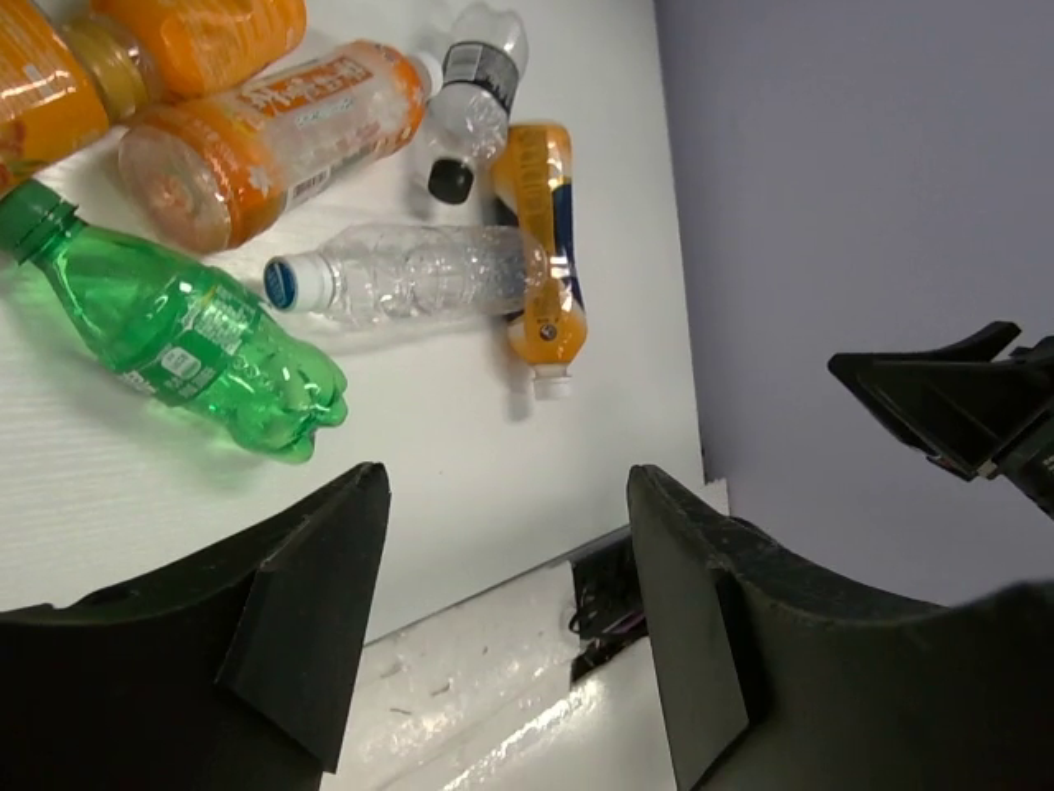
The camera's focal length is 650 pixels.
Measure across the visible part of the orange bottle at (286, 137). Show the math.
True span ≈ 6.2 cm
Edge pixels: (266, 76), (307, 198)
Span in the image = √((307 - 266)² + (198 - 76)²) = 129 px
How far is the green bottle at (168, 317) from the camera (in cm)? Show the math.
True span ≈ 5.8 cm
Edge pixels: (132, 383), (199, 262)
Span in the image = √((199 - 132)² + (383 - 262)²) = 138 px
Depth = focal length · true span / span in the image = 650 · 5.8 / 138 = 27.3 cm
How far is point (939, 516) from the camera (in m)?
0.747
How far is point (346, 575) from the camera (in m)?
0.115
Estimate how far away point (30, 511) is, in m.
0.264
